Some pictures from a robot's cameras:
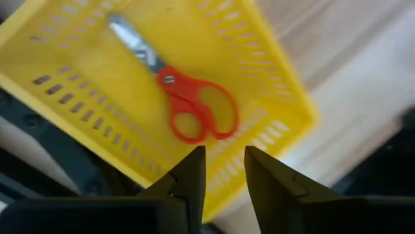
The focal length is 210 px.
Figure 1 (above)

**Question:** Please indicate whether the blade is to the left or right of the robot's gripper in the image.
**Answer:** left

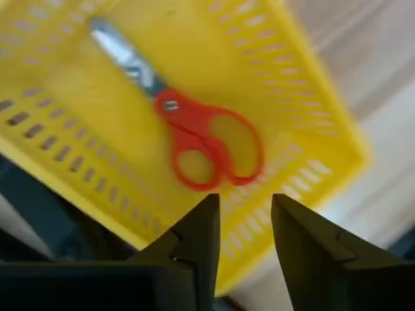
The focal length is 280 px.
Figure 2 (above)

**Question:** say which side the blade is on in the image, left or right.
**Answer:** left

